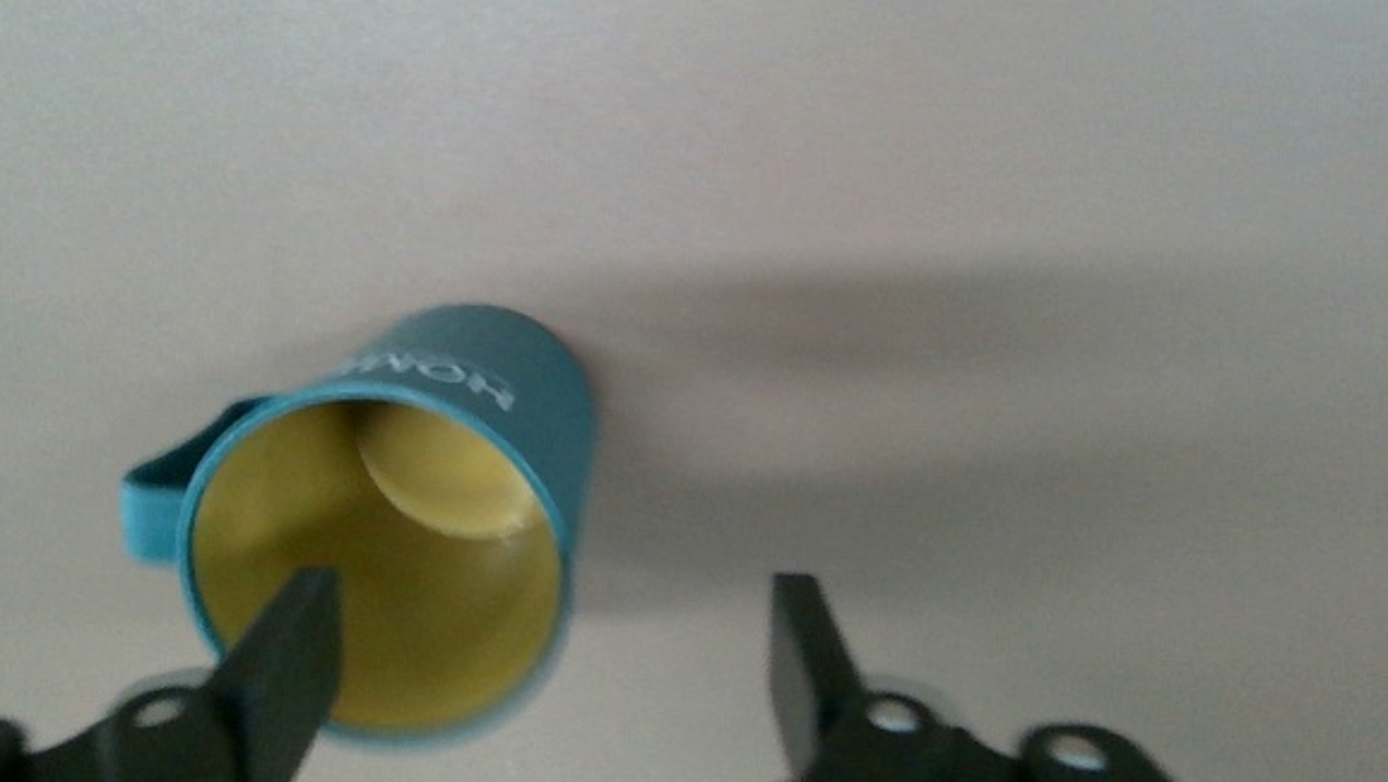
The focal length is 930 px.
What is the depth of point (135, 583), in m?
0.319
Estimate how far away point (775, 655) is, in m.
0.144
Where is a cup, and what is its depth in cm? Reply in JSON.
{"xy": [422, 472], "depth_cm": 29.2}
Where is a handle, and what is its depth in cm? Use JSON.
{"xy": [155, 484], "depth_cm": 25.0}
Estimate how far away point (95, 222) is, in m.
0.299
